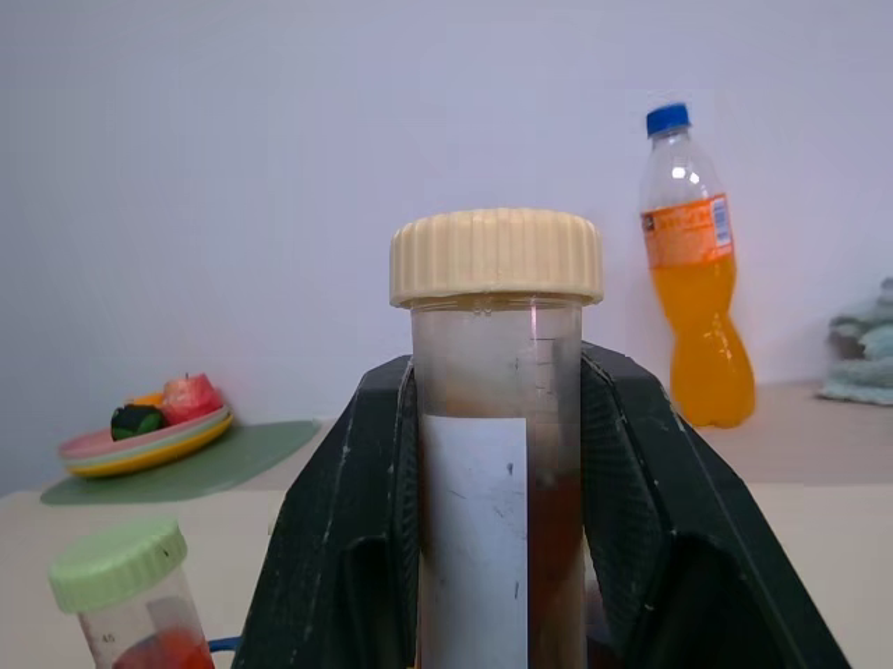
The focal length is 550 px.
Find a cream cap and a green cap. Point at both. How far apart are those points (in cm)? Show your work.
Cream cap: pixel (482, 250), depth ≈ 7.5 cm
Green cap: pixel (106, 567), depth ≈ 14.7 cm
Gap across the image ≈ 12.2 cm
Depth gap = 14.7 - 7.5 = 7.2 cm
Distance = √(gap across the image² + depth gap²) = √(12.2² + 7.2²) = 14.2 cm
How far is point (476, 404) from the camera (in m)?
0.078
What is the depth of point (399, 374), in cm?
8.6
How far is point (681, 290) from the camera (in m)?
0.415
